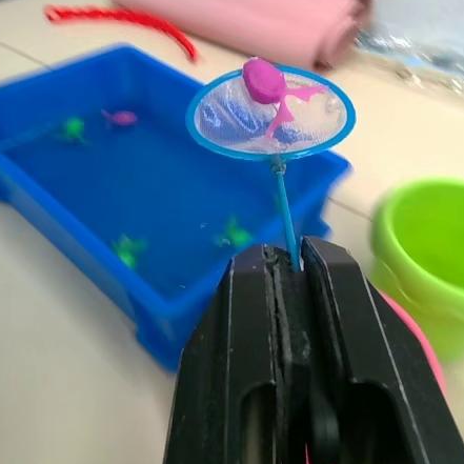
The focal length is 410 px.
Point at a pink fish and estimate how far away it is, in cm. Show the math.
Location: (123, 118)
Opposite edges: (105, 118), (137, 119)
Apparent size = sqrt((137 - 105)**2 + (119 - 118)**2) = 32 px
Actual size ~ 3.3 cm
Depth = focal length * actual size / apparent size = 410 * 3.3 / 32 = 42.3 cm
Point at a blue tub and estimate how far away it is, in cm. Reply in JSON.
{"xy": [13, 136], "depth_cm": 38.1}
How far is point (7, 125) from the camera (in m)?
0.374
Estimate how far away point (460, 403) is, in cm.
26.6
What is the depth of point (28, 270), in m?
0.327
